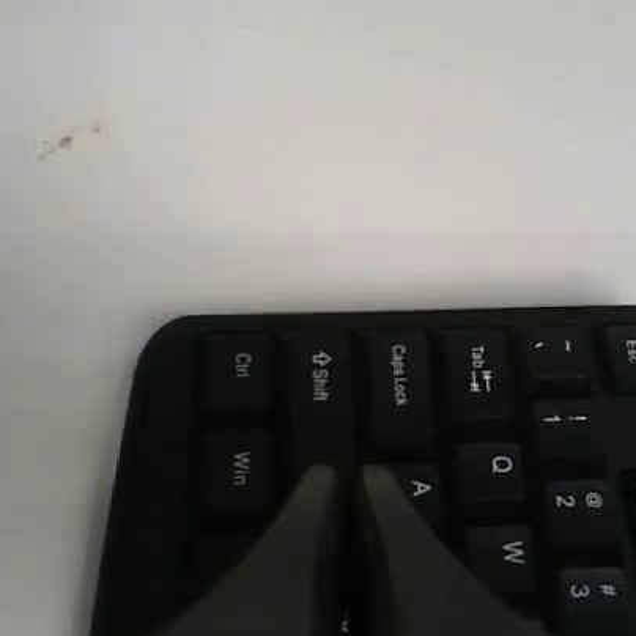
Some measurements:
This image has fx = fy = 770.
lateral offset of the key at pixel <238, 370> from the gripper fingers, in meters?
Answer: 0.024 m to the left
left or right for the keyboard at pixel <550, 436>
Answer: Right
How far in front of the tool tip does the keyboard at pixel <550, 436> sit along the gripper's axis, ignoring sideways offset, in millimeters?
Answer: 58 mm
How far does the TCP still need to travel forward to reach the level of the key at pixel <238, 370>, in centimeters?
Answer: 6.8 cm
